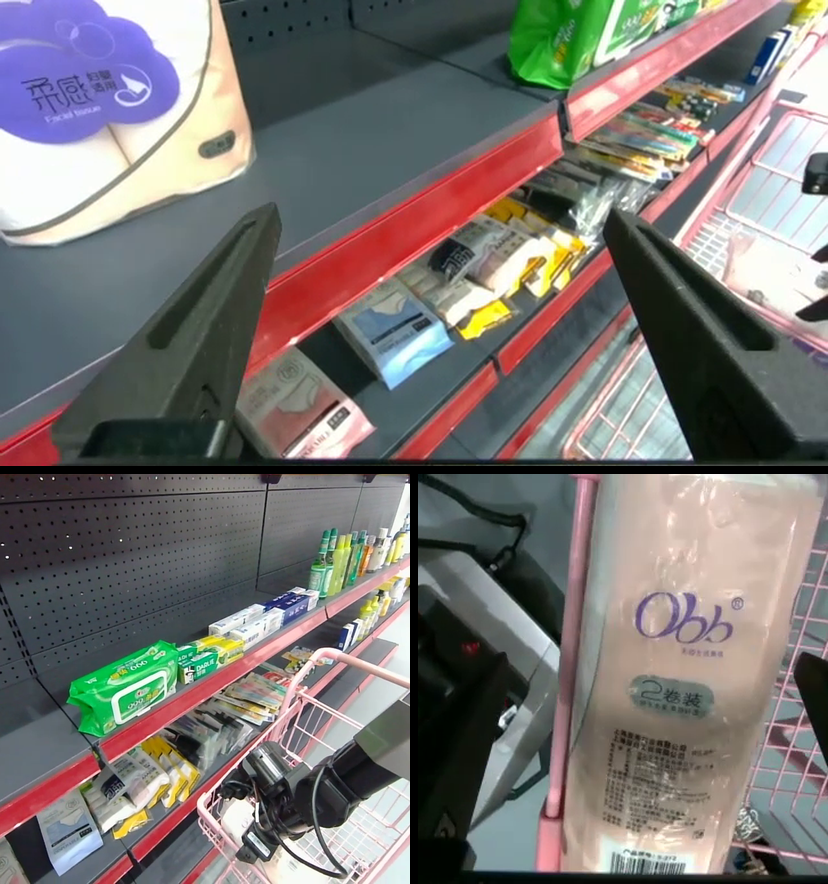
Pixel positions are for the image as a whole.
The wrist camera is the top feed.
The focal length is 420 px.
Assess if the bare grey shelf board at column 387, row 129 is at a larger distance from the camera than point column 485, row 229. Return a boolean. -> false
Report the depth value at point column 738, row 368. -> 7.5 centimeters
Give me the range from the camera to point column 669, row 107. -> 117.1 centimeters
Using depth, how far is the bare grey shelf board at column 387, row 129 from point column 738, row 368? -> 29.2 centimeters
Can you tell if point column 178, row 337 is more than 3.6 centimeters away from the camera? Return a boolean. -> true
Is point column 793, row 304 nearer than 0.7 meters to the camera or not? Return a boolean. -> true
